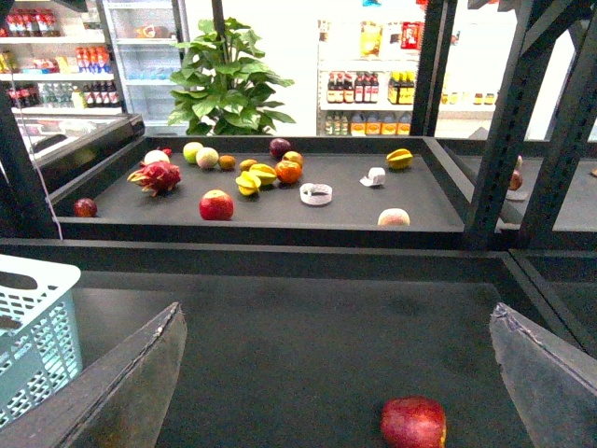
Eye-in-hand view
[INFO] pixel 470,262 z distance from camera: 78 cm
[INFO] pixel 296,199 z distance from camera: 118 cm
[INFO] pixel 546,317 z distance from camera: 62 cm
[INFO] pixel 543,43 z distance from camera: 58 cm
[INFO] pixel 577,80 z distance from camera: 65 cm
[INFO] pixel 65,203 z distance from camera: 107 cm
